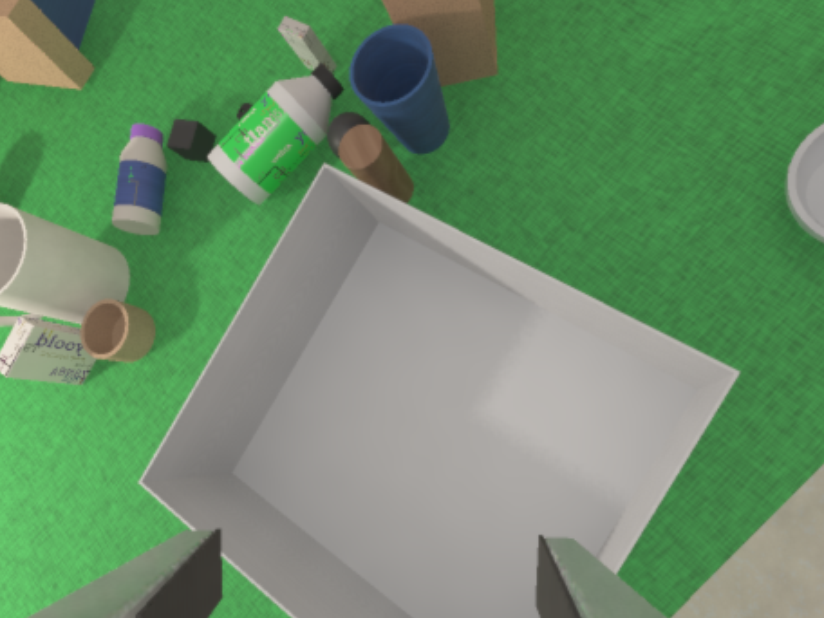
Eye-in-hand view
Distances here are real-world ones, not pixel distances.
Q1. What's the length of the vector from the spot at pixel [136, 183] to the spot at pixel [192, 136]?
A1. approx. 0.073 metres

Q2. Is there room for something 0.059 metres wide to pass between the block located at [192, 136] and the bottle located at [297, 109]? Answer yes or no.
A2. no

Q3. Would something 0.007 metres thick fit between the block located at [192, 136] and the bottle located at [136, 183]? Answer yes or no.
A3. yes

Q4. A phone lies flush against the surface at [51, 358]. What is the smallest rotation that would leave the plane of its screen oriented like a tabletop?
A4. approx. 90°

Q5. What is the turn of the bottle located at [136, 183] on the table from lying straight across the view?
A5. approx. 87°

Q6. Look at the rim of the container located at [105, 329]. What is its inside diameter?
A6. approx. 0.051 metres

